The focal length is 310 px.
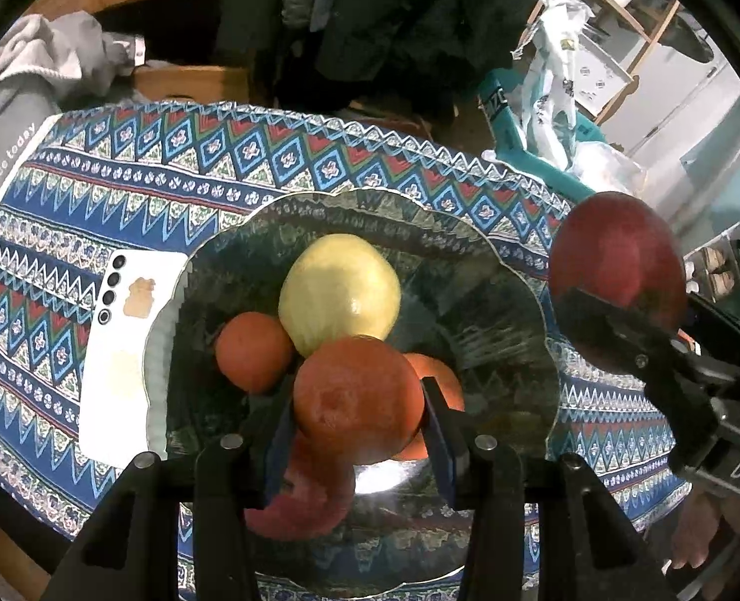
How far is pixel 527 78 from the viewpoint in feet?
1.179

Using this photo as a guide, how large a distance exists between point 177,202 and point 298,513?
234 mm

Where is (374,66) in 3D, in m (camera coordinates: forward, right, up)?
(0.355, 0.011, 0.345)

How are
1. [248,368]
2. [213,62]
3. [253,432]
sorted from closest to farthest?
[253,432] < [248,368] < [213,62]

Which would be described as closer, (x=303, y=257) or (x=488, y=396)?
(x=303, y=257)

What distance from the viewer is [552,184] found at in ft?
1.297

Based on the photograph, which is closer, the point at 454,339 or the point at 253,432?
the point at 253,432

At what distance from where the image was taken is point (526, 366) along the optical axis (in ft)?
0.591

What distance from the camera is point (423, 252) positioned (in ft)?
0.666

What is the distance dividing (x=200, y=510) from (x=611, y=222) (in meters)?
0.146

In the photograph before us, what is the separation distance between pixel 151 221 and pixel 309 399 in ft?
0.686

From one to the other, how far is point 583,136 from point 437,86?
39.0 centimetres

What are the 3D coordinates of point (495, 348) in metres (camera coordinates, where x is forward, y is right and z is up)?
(0.197, 0.087, -0.033)

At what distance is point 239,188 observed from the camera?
0.218 meters

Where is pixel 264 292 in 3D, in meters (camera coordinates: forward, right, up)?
(0.206, -0.074, 0.006)

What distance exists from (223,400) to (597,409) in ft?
1.139

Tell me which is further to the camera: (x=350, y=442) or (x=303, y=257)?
(x=303, y=257)

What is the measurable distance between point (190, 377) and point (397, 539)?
17.6cm

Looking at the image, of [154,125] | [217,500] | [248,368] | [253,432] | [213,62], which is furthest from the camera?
[213,62]

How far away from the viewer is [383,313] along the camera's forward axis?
16.3cm

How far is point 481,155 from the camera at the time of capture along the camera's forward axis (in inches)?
16.90

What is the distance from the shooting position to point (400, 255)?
0.206 metres

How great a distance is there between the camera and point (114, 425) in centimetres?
13.7
